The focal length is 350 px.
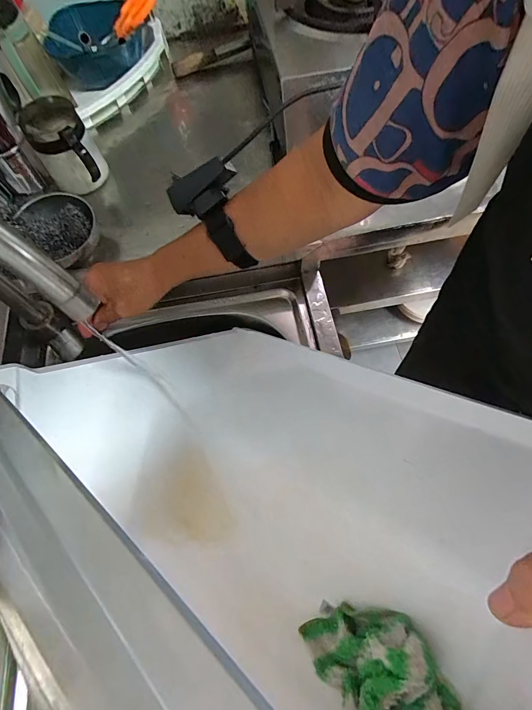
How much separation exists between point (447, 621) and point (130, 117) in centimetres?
85.2

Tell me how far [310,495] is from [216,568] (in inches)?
5.73

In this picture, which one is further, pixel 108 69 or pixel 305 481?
pixel 108 69

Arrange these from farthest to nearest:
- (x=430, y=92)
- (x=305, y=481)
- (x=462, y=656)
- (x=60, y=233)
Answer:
(x=60, y=233) → (x=305, y=481) → (x=462, y=656) → (x=430, y=92)

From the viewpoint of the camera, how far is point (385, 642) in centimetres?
30.0

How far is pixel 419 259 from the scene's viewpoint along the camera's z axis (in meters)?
0.86

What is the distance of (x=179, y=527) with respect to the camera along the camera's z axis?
1.461 feet

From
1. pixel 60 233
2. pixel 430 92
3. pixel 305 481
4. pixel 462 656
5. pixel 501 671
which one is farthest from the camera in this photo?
pixel 60 233

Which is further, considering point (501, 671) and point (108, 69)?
point (108, 69)

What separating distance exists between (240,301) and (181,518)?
0.31 m

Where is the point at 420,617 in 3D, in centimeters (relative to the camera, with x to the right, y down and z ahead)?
(13.5, 22.9, 31.3)

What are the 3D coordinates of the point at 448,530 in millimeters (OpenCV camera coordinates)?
(160, 153, 312)

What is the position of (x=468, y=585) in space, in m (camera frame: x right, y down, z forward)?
(0.159, 0.181, 0.282)

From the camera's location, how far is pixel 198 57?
66.3 cm

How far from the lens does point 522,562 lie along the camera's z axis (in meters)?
0.16

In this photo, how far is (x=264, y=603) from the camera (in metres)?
0.40

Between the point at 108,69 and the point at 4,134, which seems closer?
the point at 4,134

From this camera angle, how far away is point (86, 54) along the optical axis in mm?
602

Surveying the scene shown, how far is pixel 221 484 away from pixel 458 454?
0.913 feet

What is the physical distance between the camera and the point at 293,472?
0.43 m

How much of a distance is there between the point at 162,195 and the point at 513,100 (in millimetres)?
529

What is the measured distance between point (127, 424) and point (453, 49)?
42.4 centimetres

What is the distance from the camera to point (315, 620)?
14.61 inches
